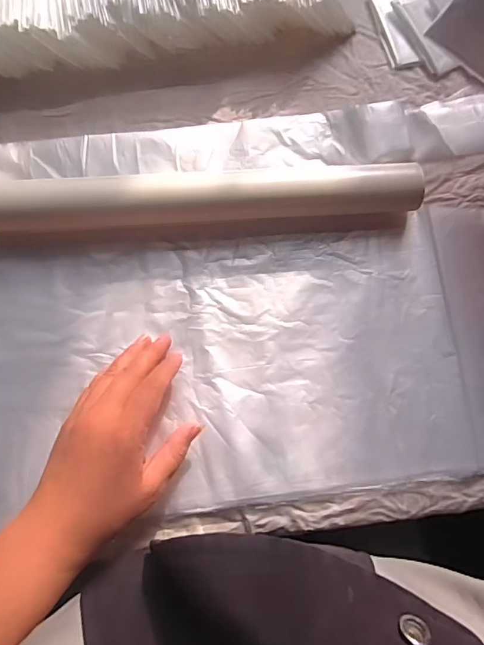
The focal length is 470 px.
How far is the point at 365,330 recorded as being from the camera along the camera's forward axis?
0.384 metres

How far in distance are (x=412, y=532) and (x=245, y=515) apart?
0.259 metres

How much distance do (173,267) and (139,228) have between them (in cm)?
4.3

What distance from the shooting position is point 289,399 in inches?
14.72

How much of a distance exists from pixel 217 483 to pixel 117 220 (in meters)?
0.217

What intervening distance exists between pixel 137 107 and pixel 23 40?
0.104 meters

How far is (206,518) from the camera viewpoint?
364 mm

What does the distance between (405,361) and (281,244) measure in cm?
13.7

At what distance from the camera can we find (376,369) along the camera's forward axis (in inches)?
15.05

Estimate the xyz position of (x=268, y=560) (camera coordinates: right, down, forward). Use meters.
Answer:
(0.010, 0.092, 0.195)

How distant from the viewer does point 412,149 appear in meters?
0.396

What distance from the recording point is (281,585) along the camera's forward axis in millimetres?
188

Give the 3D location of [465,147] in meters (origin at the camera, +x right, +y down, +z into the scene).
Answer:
(0.201, -0.158, 0.408)

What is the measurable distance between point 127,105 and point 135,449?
0.289 meters

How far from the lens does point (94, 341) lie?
37.0 cm

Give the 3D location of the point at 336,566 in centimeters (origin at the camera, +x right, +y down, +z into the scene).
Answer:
(3.7, 9.5, 19.8)

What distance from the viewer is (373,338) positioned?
1.259ft

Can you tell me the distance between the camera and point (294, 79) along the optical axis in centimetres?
41.0
